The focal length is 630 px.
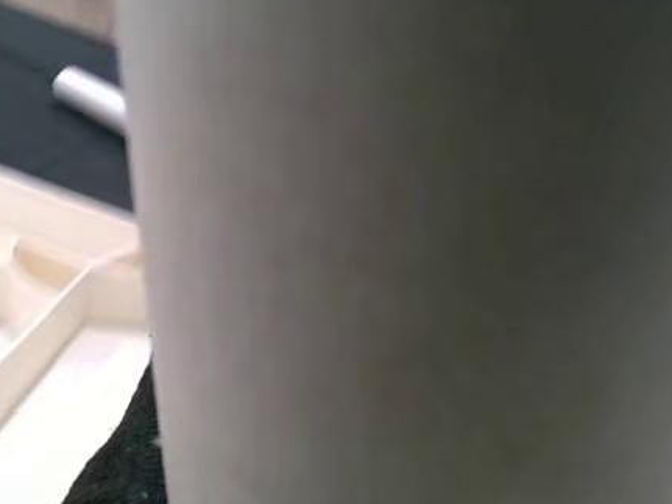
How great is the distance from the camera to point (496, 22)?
1.56 inches

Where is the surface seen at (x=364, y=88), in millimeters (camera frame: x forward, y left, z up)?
(42, -2, 11)

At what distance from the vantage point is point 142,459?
68 mm

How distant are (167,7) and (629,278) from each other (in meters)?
0.038

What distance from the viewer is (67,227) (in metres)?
0.309

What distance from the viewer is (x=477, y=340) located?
46 mm

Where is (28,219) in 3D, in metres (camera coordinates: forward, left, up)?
(0.310, 0.158, 0.017)

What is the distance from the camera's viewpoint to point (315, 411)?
0.166 feet

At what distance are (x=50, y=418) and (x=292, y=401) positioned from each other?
0.713 ft

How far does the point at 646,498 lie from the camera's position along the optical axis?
0.180 ft

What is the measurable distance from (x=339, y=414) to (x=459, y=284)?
0.047ft

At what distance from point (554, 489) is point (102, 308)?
0.265 meters

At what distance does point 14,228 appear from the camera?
0.304 metres

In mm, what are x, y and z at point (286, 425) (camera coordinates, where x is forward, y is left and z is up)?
(52, 4, -15)

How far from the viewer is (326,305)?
0.047m

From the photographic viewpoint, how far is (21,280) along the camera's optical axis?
0.279m

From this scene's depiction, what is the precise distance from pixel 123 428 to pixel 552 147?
0.194 ft
